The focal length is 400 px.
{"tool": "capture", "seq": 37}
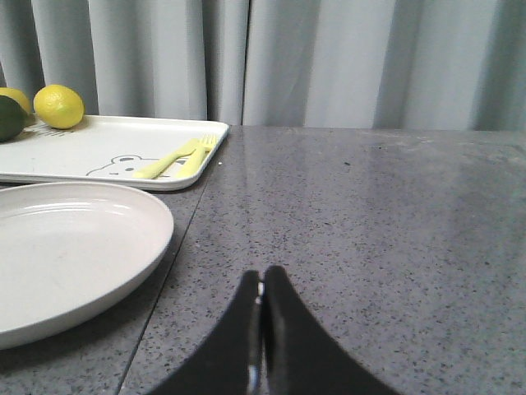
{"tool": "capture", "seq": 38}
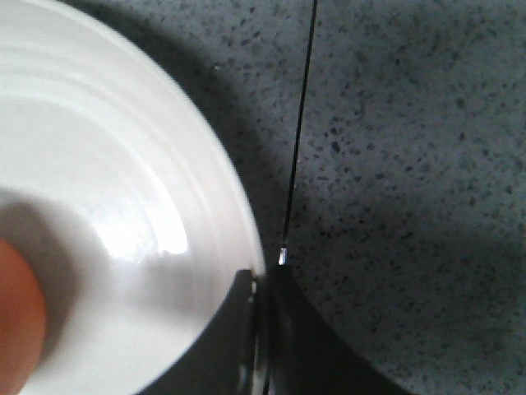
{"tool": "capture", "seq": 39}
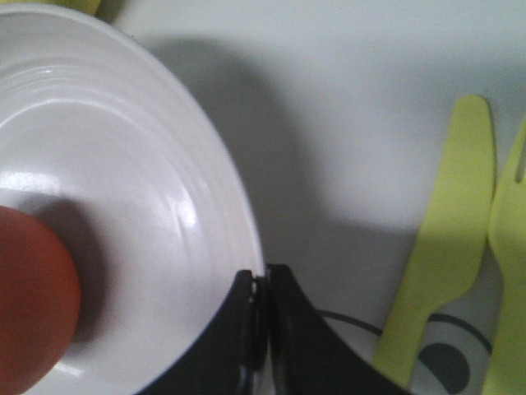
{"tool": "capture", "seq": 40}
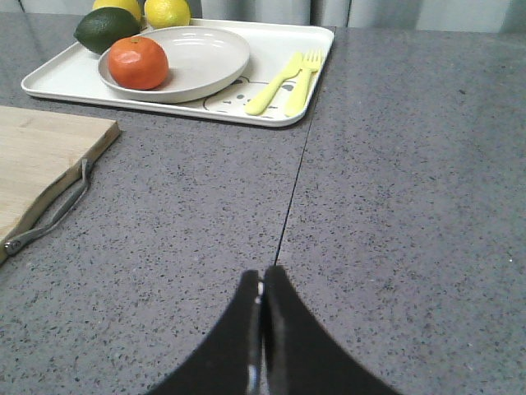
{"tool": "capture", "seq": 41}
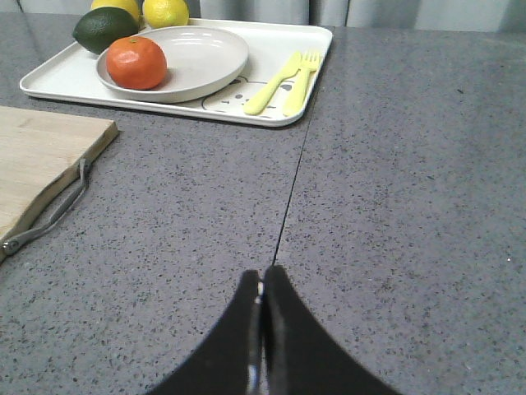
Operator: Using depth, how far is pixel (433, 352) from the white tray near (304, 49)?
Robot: Straight line: 45.2 cm.
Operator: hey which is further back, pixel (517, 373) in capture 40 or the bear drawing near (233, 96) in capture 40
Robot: The bear drawing near (233, 96) in capture 40 is the more distant one.
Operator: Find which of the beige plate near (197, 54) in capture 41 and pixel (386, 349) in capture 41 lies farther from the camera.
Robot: It would be the beige plate near (197, 54) in capture 41.
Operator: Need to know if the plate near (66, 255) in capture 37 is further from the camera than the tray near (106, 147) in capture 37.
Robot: no
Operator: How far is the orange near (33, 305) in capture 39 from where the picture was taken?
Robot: The depth is 14.3 cm.
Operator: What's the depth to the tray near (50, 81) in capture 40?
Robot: Roughly 55.3 cm.
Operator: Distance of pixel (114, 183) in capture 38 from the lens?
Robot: Estimated at 14.1 cm.
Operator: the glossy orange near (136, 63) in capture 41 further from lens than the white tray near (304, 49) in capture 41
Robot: no
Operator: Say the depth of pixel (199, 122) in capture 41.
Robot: It's 46.4 cm away.
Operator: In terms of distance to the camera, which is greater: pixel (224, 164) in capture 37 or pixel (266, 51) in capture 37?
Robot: Pixel (266, 51) in capture 37, it's more distant.
